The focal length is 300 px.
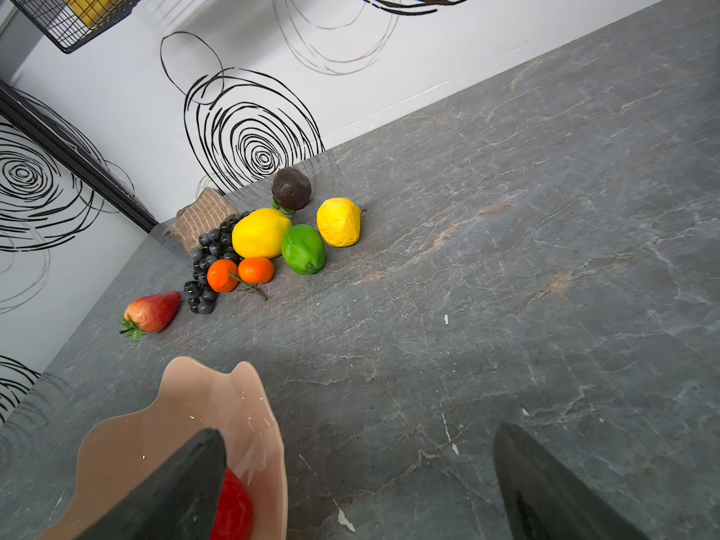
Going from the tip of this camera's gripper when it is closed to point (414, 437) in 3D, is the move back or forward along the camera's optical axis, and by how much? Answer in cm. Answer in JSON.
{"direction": "forward", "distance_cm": 11.5}

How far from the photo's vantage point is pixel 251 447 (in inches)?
9.37

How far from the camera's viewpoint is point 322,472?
0.732 ft

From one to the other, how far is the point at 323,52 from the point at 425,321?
47.7 centimetres

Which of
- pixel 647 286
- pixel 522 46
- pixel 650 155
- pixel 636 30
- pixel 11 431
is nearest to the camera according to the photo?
pixel 647 286

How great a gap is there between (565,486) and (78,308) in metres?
0.94

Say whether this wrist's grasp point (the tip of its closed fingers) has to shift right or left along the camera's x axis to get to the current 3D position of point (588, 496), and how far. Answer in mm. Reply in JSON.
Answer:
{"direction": "right", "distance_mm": 50}

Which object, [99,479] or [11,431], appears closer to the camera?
[99,479]

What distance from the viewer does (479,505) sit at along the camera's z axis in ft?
0.57

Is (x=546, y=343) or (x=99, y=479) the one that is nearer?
(x=546, y=343)

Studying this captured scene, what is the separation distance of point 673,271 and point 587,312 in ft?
0.19

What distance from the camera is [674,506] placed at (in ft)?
0.47

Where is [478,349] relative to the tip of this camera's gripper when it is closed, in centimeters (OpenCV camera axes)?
(9.0, 0.5, 13.0)

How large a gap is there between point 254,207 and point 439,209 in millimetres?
380

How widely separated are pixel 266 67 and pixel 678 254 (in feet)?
2.01

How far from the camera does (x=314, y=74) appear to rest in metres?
0.54

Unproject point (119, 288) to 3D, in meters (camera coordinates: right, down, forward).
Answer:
(-0.528, 0.037, 0.657)

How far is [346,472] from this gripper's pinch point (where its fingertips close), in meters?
0.15

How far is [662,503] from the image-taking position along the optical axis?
0.14 metres

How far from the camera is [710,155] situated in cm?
23.2

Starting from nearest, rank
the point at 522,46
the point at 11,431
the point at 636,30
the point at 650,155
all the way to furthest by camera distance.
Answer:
the point at 650,155 < the point at 636,30 < the point at 522,46 < the point at 11,431

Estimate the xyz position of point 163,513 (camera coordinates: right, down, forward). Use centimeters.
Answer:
(-4.3, 5.0, 6.6)

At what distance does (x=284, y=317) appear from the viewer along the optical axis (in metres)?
0.35

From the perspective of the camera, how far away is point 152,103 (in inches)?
24.97

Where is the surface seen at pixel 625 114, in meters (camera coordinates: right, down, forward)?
(0.257, -0.141, 0.293)

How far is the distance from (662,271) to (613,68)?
270 mm

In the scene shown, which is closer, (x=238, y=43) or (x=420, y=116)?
(x=420, y=116)
